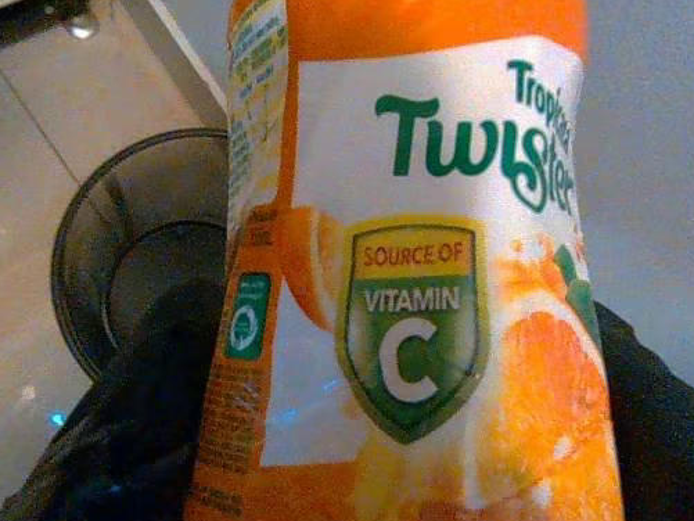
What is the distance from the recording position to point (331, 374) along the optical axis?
60 mm

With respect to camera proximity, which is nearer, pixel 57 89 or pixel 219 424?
pixel 219 424

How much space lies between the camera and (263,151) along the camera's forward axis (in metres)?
0.07

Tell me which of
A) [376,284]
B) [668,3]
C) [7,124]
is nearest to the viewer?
[376,284]

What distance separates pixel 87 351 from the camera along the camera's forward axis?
0.47m

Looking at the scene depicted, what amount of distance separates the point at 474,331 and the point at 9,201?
27.97 inches

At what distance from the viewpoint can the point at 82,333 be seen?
1.601 ft

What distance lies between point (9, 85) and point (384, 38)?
750 millimetres

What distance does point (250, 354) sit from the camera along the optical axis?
0.06 meters

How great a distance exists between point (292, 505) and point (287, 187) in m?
0.04

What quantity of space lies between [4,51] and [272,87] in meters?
0.76

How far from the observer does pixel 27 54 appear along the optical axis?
0.68m

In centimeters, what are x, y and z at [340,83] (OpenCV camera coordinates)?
(-0.1, -2.1, 6.6)

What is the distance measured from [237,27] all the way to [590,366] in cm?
6.4

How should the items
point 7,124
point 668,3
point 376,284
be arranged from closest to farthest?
point 376,284, point 668,3, point 7,124

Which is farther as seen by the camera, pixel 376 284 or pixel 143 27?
pixel 143 27

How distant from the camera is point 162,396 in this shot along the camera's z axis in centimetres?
6.3

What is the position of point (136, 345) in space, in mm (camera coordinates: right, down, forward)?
(-26, 11, 69)

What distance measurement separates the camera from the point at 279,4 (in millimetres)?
71

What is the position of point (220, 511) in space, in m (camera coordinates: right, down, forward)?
(-0.014, 0.027, 0.060)

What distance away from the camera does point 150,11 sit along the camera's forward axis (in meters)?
0.66

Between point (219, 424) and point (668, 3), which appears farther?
point (668, 3)
